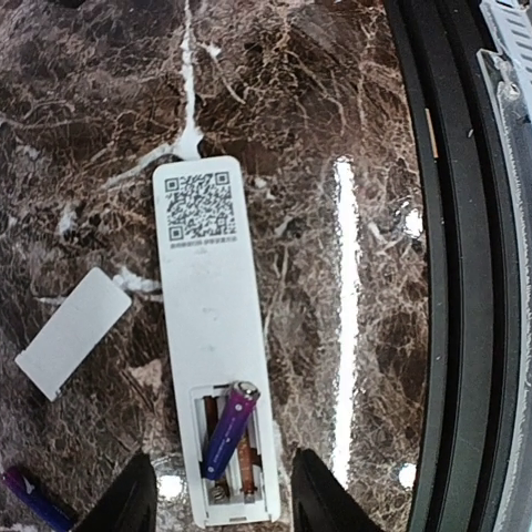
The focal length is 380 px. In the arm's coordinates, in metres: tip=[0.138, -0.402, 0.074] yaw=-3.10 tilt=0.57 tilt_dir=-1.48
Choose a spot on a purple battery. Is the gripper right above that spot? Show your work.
Purple battery: at (231, 427)
Spot straight below the gripper: (227, 433)
Offset right in the picture ≈ 0.001 m
Offset up in the picture ≈ 0.003 m
Picture right, in the arm's axes = (cos(yaw), sin(yaw)) = (cos(-3.10), sin(-3.10)) = (-0.999, -0.042)
Picture up, in the arm's axes = (-sin(yaw), cos(yaw)) = (0.042, -0.999)
Move = offset right × picture right + offset up × picture up = 0.001 × (-0.999, -0.042) + 0.003 × (0.042, -0.999) = (-0.001, -0.003) m
Goal = tip + move = (0.138, -0.402) + (-0.001, -0.003) = (0.137, -0.405) m
Length of the move = √((-0.001)² + (-0.003)²) = 0.003 m
Lined up (within 0.02 m)? 0.003 < 0.02, so yes
